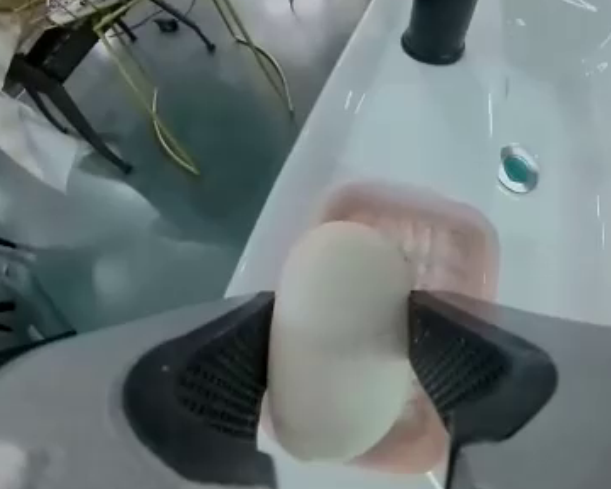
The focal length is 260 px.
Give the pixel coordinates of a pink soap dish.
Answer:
[469, 238]

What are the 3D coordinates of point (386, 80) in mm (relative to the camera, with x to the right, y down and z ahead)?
(50, -101, 132)

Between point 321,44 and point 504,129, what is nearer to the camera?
point 504,129

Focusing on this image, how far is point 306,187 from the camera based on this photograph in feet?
0.437

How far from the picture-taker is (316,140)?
0.134m

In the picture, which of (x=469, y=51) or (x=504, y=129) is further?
(x=504, y=129)

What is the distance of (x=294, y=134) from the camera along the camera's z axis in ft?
2.211

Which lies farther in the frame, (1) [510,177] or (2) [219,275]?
(2) [219,275]

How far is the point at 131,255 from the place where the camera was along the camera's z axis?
73.2 centimetres

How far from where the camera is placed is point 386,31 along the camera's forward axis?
0.444 ft

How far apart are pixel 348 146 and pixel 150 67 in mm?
1150

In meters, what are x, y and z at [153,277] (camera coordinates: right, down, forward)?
(-0.428, 0.110, 0.713)

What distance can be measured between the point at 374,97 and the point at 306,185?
0.227 ft

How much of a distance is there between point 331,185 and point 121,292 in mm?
847

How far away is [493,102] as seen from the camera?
0.391ft

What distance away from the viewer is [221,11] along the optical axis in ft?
2.444

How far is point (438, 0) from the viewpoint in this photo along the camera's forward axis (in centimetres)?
9.0

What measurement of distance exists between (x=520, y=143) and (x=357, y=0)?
0.987m
